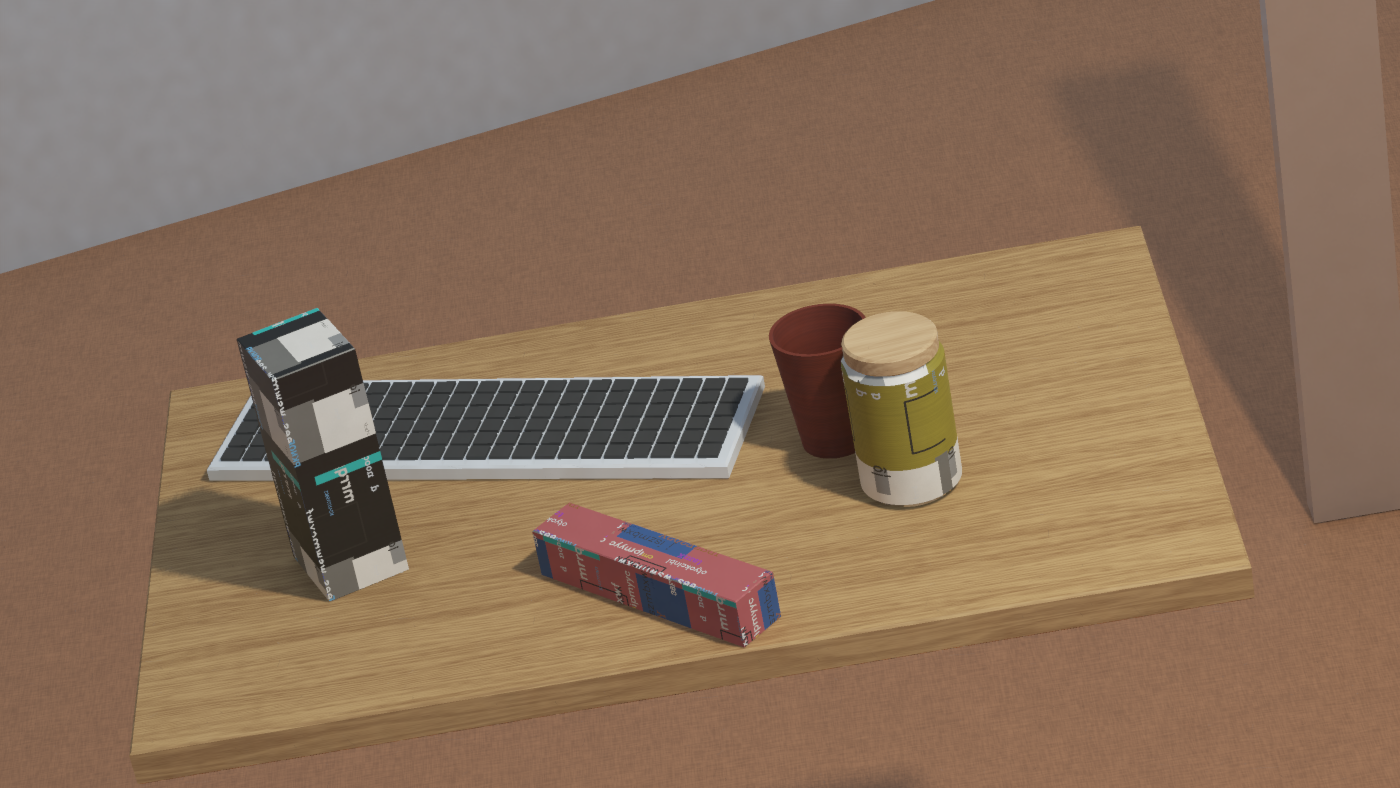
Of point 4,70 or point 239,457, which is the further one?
point 4,70

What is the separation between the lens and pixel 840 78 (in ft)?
18.380

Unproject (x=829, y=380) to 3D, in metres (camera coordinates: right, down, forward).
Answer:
(0.099, -0.010, 2.948)

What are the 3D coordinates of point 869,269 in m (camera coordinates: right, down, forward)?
(0.224, -0.165, 5.125)

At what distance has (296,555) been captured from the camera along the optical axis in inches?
117.60

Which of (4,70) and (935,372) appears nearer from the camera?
(935,372)

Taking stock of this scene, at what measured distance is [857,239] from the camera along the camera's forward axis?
519.8cm

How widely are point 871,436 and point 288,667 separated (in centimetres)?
46.6

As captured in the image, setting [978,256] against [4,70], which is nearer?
[978,256]

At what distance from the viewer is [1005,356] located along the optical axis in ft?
10.107

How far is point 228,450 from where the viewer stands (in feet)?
10.230

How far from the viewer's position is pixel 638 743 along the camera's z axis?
4.321 metres

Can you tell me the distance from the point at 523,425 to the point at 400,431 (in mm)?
102

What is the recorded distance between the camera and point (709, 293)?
5.140 m

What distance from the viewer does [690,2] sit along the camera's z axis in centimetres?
564.4

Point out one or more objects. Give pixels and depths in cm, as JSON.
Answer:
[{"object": "box", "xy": [323, 453], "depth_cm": 288.0}]

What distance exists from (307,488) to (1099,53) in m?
2.844

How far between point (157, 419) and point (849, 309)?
7.446 ft
